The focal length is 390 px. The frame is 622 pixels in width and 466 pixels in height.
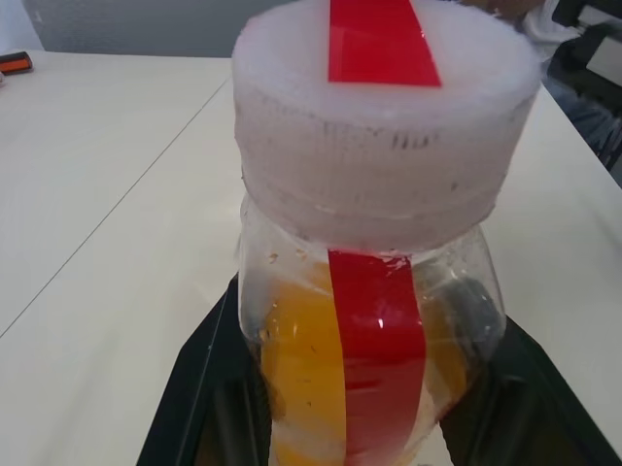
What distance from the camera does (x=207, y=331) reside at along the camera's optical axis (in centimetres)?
6.7

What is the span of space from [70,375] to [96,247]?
10.2 cm

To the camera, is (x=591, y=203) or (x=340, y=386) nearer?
(x=340, y=386)

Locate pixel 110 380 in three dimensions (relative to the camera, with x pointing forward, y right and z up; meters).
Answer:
(0.199, -0.105, -0.076)

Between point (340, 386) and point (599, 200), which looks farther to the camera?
point (599, 200)

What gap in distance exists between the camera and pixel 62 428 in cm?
18.0

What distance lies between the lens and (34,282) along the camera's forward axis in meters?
0.247

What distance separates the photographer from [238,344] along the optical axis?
0.064 metres

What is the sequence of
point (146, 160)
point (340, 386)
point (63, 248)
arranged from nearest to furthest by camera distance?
point (340, 386), point (63, 248), point (146, 160)

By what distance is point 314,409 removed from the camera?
0.063 m

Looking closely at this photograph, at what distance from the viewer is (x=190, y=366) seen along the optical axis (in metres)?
0.061

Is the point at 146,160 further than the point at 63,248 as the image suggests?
Yes

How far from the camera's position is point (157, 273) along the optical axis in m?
0.255

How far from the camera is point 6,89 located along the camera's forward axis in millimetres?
494

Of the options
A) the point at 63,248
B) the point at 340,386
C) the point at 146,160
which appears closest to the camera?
the point at 340,386

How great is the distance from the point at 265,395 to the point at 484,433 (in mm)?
38

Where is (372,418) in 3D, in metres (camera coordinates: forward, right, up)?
(0.062, 0.010, -0.030)

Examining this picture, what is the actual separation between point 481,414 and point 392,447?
0.017 meters

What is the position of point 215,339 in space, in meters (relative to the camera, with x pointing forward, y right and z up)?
(0.065, -0.016, -0.018)

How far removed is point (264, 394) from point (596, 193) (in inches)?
13.92

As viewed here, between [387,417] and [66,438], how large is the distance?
0.600 feet

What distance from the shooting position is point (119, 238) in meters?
0.280
